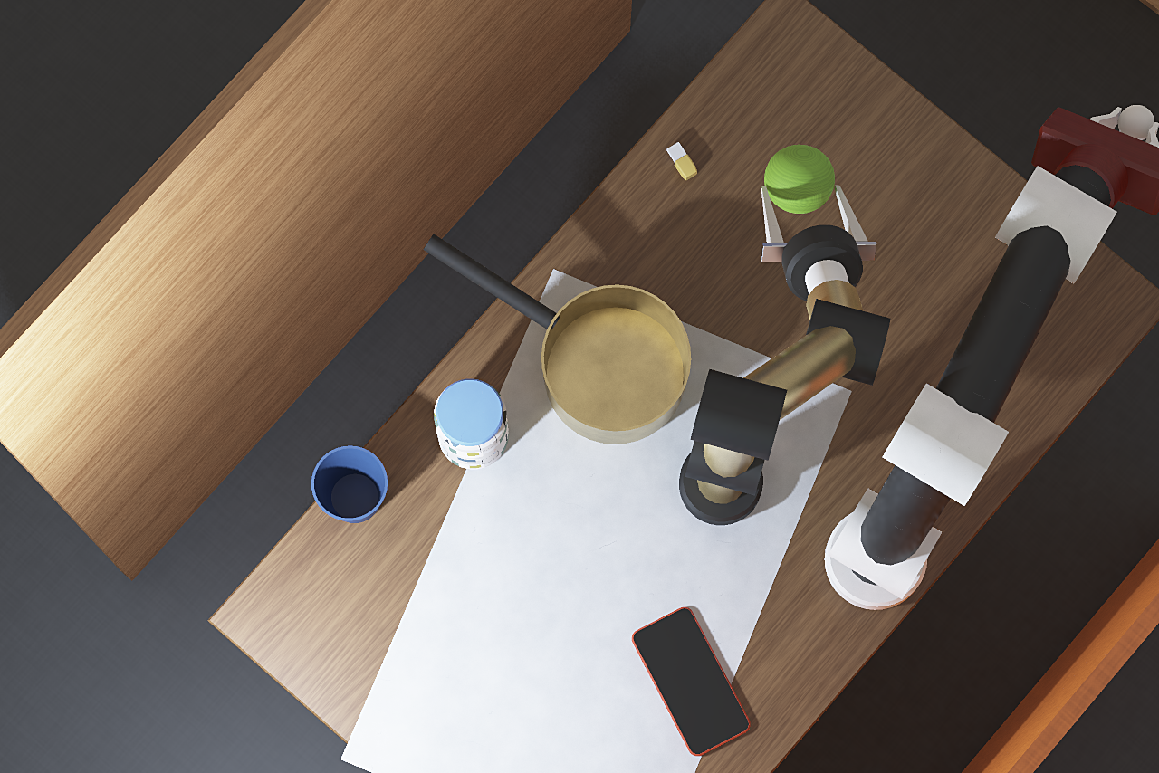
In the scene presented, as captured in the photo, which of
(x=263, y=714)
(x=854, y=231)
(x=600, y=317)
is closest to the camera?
(x=854, y=231)

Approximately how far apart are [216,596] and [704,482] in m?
1.02

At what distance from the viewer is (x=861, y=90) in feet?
12.67

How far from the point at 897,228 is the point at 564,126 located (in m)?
0.87

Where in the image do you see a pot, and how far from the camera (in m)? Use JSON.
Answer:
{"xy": [599, 353], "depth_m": 3.793}

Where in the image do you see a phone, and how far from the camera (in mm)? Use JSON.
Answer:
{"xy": [691, 682], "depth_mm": 3713}

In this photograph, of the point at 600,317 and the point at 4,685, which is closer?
the point at 600,317

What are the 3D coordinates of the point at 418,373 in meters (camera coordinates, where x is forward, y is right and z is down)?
(4.509, -0.222, -0.018)

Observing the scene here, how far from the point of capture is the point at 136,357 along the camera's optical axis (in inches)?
143.39

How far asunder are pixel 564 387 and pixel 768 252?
40.1 cm

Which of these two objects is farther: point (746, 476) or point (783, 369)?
point (746, 476)

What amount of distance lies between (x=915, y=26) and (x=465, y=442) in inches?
50.68

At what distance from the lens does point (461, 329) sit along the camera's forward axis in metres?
4.52

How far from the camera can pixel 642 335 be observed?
3798 mm

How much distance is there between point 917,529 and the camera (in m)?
3.45

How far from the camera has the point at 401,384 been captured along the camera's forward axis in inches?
177.41

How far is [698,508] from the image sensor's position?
12.223 feet

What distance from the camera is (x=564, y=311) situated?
372.4 centimetres

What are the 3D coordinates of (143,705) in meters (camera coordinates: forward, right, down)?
(4.416, -0.590, 0.432)
